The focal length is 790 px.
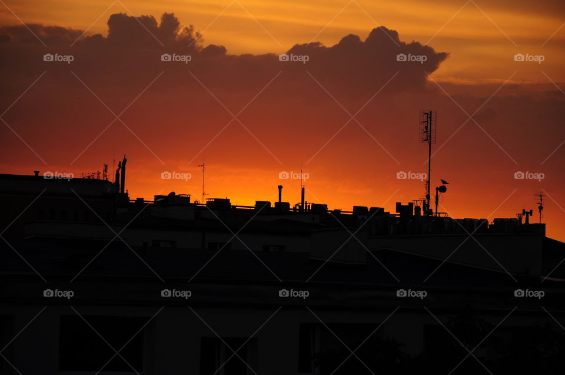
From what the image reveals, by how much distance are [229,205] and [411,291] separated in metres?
46.2

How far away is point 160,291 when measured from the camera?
20.3 m

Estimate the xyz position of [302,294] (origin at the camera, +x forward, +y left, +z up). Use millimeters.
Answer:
(21203, -528, -2854)

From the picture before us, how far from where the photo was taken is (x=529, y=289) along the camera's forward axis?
22594 mm

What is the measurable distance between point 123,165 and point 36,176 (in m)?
13.7

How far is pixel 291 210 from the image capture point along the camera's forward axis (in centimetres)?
6794

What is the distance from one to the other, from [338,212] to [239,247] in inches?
617

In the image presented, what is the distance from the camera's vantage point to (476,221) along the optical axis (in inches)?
1033

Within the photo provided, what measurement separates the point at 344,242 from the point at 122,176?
173 feet

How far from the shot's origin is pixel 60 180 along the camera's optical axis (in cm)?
6278

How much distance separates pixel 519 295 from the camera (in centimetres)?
2239

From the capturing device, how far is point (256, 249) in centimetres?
5025

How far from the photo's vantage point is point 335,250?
26.0m

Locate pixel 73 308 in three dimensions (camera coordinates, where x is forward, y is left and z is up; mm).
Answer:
(19281, 5097, -2954)

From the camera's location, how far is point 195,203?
55031 mm

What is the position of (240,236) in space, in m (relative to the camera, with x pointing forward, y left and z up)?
(49.75, 2.65, -3.07)
